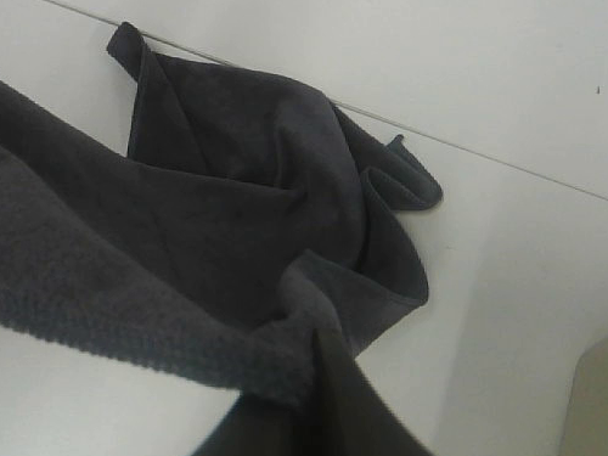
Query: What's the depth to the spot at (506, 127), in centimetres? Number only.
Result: 53.2
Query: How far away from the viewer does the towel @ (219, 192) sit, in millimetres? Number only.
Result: 493
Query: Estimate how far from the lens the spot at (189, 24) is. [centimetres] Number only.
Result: 54.4
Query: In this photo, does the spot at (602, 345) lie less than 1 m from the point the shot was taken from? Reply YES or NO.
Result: YES.
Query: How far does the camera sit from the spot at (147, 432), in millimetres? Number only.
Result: 441
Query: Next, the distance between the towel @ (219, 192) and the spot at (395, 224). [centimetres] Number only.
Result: 14.5
